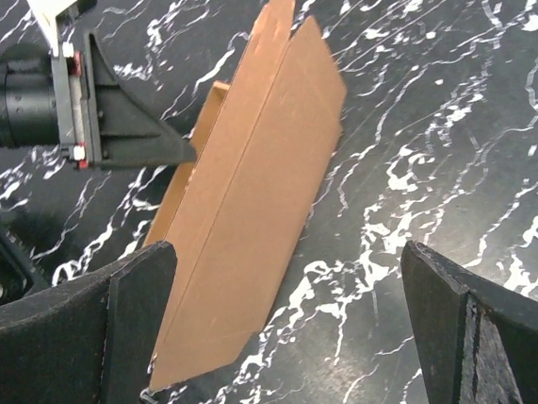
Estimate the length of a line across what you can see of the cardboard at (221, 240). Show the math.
Physical size ≈ 25.7 cm
Edges: (163, 388), (310, 17)
Size in the image = √((310 − 163)² + (388 − 17)²) = 399 px
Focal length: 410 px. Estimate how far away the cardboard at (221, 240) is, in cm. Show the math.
Distance from the camera = focal length × physical size / size in the image = 410 × 25.7 / 399 = 26.4 cm
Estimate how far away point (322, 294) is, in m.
0.37
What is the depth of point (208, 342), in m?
0.29
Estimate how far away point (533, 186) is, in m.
0.35
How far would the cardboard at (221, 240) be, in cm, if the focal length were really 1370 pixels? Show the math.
Distance from the camera = focal length × physical size / size in the image = 1370 × 25.7 / 399 = 88.2 cm
